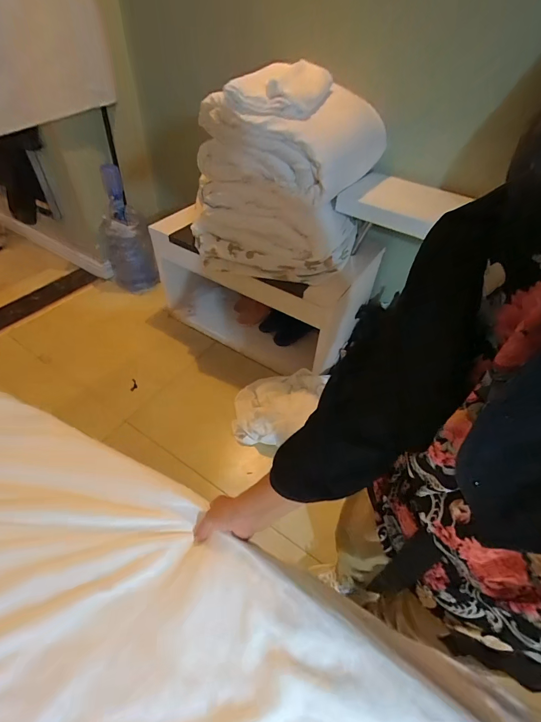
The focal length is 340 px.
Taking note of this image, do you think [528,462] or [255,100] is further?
[255,100]

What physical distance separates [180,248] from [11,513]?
1.175 metres

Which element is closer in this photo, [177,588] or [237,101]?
[177,588]

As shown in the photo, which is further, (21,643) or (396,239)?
(396,239)

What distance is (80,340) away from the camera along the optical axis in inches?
65.29

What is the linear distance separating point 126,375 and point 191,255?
24.23 inches

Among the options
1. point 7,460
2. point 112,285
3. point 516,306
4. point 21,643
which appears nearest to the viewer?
point 516,306

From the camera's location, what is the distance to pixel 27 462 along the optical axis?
2.246ft

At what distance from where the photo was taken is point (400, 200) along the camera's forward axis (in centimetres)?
114.1

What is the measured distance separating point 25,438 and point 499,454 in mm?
854

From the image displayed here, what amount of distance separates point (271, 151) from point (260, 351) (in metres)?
0.863

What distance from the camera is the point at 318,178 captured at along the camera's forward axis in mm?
1023

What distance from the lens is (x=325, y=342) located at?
4.300 ft

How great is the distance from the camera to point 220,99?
106.9 centimetres

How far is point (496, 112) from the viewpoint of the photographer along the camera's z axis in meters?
1.012

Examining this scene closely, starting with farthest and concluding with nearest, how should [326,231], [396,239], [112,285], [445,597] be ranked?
1. [112,285]
2. [396,239]
3. [326,231]
4. [445,597]

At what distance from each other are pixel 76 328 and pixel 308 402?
4.085 feet

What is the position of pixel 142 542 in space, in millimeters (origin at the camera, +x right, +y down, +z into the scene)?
(-201, 286, 536)

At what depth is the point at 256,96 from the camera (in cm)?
103.0

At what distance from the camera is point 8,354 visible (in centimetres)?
153.2

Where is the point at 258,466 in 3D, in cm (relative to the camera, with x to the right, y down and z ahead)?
(-4.4, 39.9, 128.7)

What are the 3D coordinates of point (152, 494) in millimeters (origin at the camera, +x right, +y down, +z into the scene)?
(-200, 226, 575)

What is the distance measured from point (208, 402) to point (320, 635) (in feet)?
3.737
